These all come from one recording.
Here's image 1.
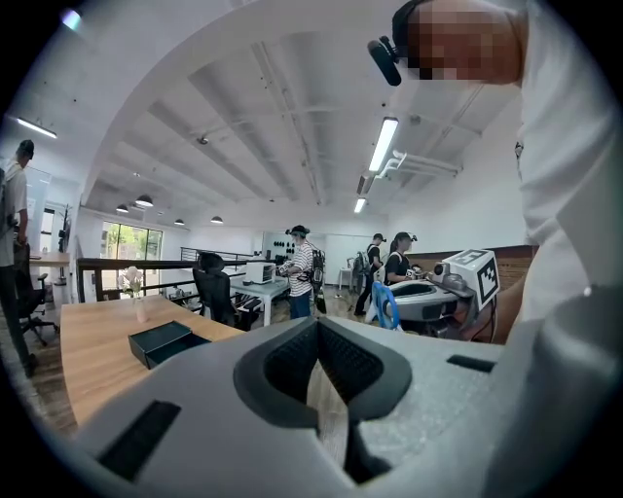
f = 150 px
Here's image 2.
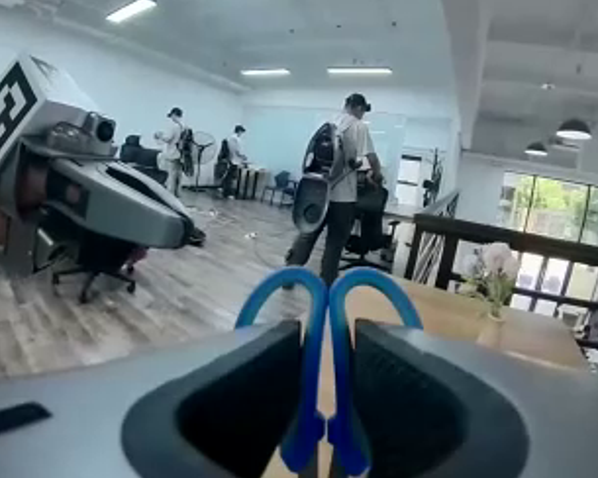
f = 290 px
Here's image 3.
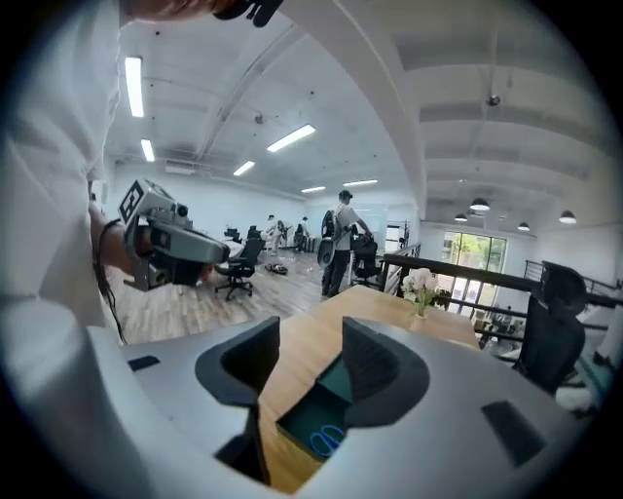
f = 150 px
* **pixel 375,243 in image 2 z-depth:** 2.88 meters.
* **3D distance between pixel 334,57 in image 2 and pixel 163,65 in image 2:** 3.35 meters.
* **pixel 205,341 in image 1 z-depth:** 0.46 meters.
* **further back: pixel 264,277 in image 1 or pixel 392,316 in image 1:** Pixel 264,277 in image 1.
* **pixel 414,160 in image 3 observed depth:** 1.50 meters.
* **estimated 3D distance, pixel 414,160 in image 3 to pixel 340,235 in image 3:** 1.46 meters.
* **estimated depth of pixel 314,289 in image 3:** 2.80 meters.
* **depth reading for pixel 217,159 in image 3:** 4.02 meters.
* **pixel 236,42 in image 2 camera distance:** 5.30 meters.
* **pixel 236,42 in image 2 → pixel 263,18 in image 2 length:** 1.33 meters.
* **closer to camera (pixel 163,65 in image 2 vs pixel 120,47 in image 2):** Pixel 120,47 in image 2.
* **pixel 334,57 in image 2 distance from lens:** 5.07 meters.
